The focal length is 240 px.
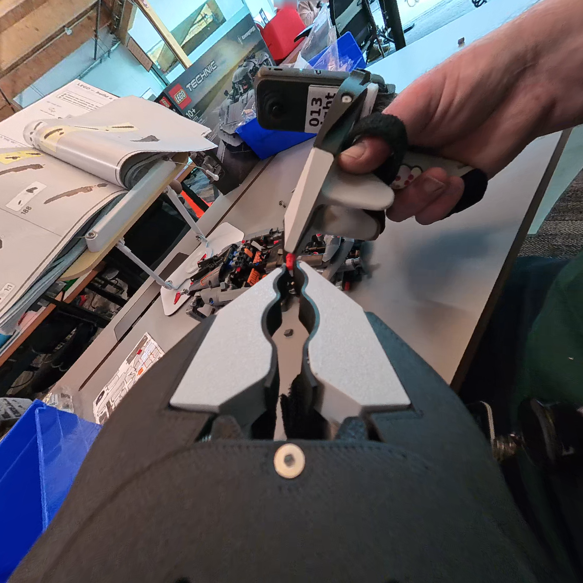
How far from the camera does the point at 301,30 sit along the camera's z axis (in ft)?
6.568

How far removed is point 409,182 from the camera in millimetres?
179

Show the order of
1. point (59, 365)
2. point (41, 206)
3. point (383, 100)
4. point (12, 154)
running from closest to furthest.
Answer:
point (383, 100) < point (41, 206) < point (12, 154) < point (59, 365)

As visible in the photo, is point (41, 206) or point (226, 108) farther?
point (226, 108)

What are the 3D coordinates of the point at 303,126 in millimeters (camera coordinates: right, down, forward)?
(11, -154, 229)

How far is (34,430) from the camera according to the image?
1.018 ft

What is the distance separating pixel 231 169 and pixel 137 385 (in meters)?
0.740

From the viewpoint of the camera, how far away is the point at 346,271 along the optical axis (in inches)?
10.39

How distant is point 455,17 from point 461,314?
3608mm

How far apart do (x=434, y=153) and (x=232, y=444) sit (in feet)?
0.714

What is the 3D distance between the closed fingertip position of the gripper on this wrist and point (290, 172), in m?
0.477

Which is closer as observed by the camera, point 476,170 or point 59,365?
point 476,170

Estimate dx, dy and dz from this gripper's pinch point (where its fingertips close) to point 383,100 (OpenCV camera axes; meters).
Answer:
(0.076, -0.142, 0.050)

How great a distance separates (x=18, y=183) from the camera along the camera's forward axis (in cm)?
35.1

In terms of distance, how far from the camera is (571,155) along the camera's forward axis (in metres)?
0.731

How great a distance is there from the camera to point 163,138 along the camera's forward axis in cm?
46.3

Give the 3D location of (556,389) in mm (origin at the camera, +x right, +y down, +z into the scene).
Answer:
(129, 48, 119)

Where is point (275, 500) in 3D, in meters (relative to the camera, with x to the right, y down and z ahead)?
(-0.003, 0.038, 0.044)

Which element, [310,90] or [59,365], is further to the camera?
[59,365]

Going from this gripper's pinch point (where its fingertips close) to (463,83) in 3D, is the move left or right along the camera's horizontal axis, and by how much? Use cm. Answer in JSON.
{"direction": "right", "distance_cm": 10.3}

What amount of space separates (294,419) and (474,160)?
235 millimetres

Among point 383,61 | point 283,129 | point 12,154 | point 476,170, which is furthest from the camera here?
point 383,61

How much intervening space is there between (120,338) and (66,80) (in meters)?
7.264

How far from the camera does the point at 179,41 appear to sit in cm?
477.9

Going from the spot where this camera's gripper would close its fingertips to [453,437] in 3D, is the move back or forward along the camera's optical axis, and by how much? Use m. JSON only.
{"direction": "back", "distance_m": 0.095}

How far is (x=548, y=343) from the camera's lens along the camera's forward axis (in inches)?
5.05

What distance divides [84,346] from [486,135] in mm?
2306
